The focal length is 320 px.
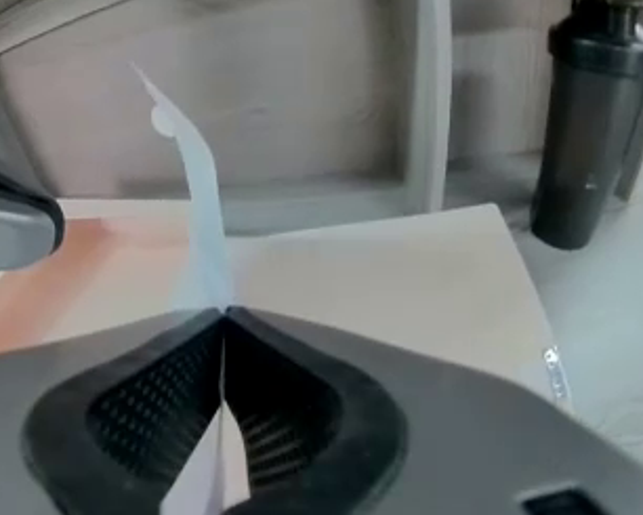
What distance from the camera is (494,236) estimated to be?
281mm

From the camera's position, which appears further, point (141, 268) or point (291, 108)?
point (291, 108)

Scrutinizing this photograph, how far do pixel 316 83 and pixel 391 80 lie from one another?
9.0 centimetres

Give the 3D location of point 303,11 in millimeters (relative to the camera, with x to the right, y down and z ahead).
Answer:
(-6, -256, 272)

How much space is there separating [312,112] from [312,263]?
189 mm

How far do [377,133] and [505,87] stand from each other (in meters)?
0.175

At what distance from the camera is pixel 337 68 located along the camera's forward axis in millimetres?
323

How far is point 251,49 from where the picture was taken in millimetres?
299

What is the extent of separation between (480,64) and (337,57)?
175 mm

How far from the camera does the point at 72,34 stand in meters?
0.250

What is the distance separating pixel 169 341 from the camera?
0.089 meters

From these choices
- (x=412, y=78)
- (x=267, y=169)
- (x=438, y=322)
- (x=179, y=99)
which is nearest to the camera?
(x=438, y=322)

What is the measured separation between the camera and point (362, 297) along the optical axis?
0.272 metres

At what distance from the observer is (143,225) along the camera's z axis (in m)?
0.318

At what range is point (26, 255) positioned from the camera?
3.56 inches

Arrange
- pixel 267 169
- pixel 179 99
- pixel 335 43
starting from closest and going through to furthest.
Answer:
pixel 335 43 → pixel 179 99 → pixel 267 169

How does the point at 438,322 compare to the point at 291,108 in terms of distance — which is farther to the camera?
the point at 291,108

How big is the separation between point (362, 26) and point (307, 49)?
0.219 feet

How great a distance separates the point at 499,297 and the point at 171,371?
238 mm

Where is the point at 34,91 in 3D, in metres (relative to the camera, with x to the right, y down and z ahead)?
(-0.422, -0.223, 0.300)

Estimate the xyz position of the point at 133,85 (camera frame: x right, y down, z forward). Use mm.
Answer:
(-239, -214, 316)

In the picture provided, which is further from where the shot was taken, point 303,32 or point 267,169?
point 267,169

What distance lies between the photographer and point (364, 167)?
0.422m
